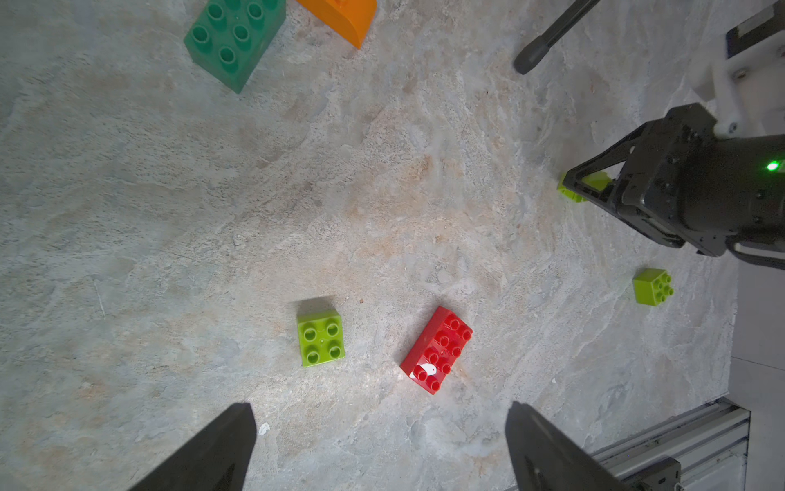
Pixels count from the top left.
1. my fingertips and the dark green brick at column 234, row 37, less than 20 in apart?
Yes.
2. my fingertips and the red brick at column 436, row 348, less than 2.4 in apart?
No.
3. my fingertips and the orange brick at column 340, row 17, less than 20 in apart?
Yes.
